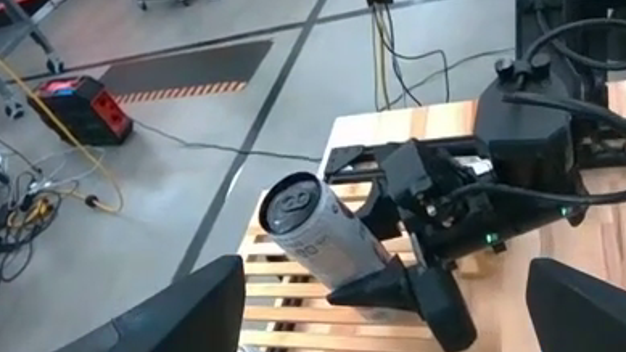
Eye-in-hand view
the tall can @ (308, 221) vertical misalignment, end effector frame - 9.5 cm down
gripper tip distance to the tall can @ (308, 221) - 26.7 cm
